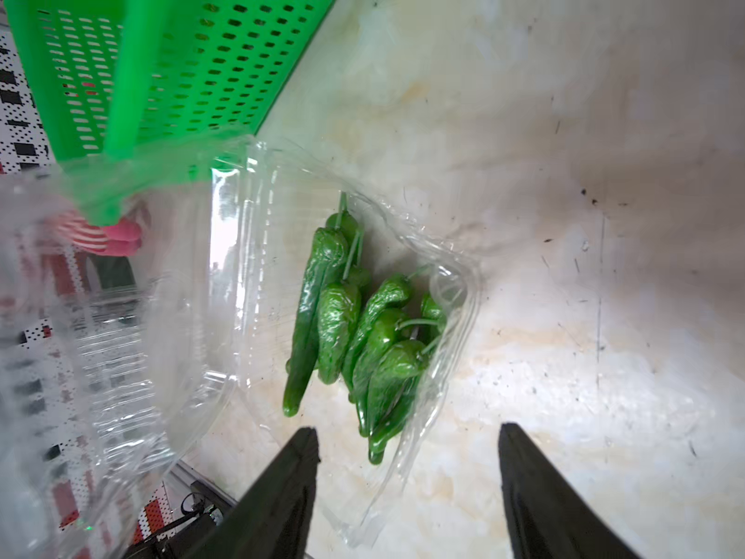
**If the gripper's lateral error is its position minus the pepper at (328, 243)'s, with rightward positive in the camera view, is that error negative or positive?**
positive

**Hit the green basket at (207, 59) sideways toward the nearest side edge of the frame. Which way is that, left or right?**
left

